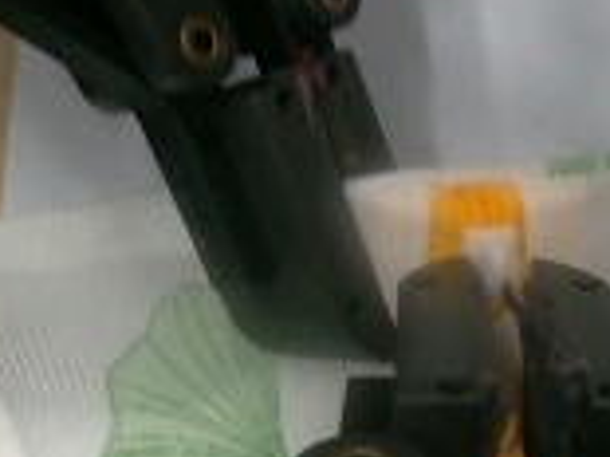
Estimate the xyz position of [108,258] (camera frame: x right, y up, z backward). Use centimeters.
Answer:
(-3.1, -0.5, -14.4)

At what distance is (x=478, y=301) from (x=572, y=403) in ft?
0.066

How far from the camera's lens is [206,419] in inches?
4.51

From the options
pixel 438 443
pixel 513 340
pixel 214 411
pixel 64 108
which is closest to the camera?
pixel 438 443

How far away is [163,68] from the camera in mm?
103

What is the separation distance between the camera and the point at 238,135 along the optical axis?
111mm

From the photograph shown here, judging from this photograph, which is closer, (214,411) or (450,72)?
(214,411)

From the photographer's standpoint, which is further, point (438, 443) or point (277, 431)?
point (277, 431)

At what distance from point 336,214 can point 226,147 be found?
1.7 cm

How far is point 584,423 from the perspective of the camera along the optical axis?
2.74 inches

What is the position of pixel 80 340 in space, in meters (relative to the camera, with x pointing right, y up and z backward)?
(-0.033, -0.017, -0.133)

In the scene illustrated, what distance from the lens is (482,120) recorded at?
160 millimetres

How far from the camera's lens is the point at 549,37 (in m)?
0.167

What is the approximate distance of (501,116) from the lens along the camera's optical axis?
6.30 inches

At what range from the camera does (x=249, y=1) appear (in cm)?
12.4

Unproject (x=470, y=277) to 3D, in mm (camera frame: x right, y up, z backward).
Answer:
(19, -6, -95)

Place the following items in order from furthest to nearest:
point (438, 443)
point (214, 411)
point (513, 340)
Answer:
point (214, 411)
point (513, 340)
point (438, 443)

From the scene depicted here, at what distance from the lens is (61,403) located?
0.128 meters

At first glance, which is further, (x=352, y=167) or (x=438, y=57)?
(x=438, y=57)

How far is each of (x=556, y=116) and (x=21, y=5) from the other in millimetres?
96

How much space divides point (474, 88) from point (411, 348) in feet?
0.307

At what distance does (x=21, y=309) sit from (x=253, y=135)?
0.049m

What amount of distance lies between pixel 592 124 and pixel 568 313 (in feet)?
0.268
